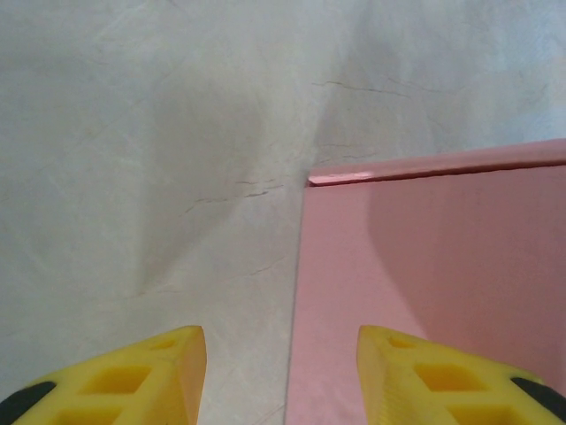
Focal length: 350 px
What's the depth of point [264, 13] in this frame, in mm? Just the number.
127
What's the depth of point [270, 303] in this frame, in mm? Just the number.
127
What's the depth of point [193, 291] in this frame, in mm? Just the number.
108
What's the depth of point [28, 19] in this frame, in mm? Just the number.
83
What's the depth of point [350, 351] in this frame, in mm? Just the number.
116
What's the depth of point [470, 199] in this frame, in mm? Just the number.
103
